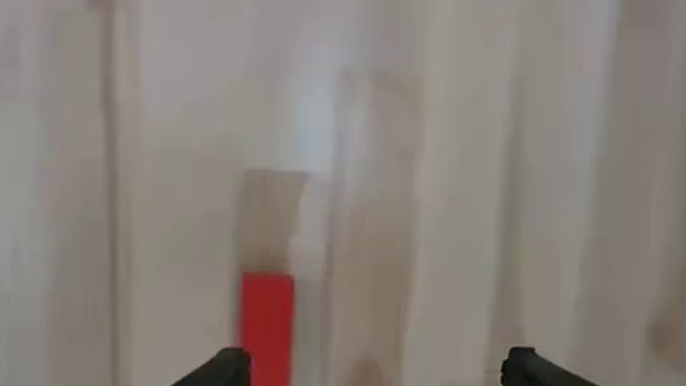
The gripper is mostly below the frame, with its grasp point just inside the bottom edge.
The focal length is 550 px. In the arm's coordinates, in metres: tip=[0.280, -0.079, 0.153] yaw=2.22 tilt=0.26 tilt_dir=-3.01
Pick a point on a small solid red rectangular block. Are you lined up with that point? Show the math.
Small solid red rectangular block: pixel (265, 287)
Going straight down, the gripper lands at: (307, 276)
Offset right in the picture ≈ -0.020 m
Offset up in the picture ≈ -0.003 m
Picture right, in the arm's axes = (cos(yaw), sin(yaw)) = (cos(2.22), sin(2.22)) = (-0.605, 0.797)
Picture up, in the arm's axes = (-sin(yaw), cos(yaw)) = (-0.797, -0.605)
Move = offset right × picture right + offset up × picture up = -0.020 × (-0.605, 0.797) + (-0.003) × (-0.797, -0.605) = (0.014, -0.014) m
New position = tip + move = (0.280, -0.079) + (0.014, -0.014) = (0.294, -0.093) m
Length of the move = √(0.014² + (-0.014)²) = 0.01980 m
Lined up (within 0.02 m)? 0.01980 < 0.02, so yes
